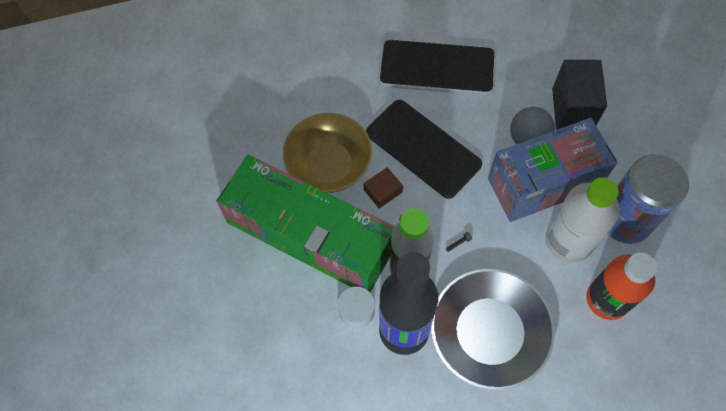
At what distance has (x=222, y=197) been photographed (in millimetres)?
855

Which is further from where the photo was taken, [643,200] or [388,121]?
[388,121]

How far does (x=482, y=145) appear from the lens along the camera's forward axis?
957mm

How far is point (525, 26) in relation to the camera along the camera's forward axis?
1.03 metres

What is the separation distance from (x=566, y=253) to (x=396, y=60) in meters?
0.35

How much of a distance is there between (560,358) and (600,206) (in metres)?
0.19

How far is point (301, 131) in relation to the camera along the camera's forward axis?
94.3 cm

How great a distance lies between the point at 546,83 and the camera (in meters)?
0.99

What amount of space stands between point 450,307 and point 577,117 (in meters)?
0.30

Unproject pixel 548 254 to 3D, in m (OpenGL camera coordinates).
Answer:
(0.231, -0.061, -0.894)

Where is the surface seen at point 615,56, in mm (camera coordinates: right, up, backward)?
(356, 210, -1011)

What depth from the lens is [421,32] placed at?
1.03m

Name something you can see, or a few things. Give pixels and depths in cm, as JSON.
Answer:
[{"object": "bottle", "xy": [411, 236], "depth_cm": 75.3}, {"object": "plate", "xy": [493, 329], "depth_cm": 85.4}]

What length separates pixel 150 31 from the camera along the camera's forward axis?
1.04 meters

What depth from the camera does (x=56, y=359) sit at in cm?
85.2

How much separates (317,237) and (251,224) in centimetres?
8.9

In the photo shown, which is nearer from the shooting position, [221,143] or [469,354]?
[469,354]

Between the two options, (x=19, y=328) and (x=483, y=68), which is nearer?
(x=19, y=328)
